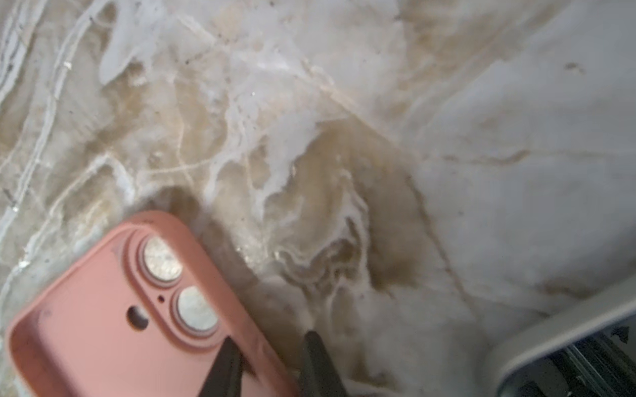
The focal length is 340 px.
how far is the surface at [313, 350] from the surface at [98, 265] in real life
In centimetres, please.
Roughly 6.8 centimetres.
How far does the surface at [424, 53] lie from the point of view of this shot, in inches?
Roughly 3.2 inches.
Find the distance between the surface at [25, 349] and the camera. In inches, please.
Roughly 4.2 inches.
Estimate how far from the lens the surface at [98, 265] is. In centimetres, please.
Roughly 9.9 centimetres.
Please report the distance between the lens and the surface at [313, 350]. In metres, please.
Roughly 0.090 metres.
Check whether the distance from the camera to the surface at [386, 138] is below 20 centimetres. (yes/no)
Yes.
